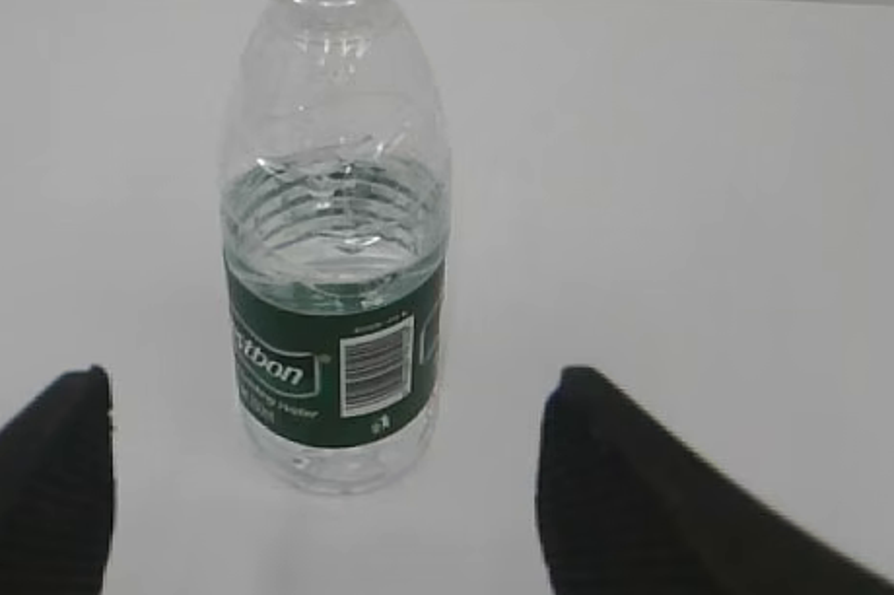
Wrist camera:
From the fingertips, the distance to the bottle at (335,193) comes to 112 mm.
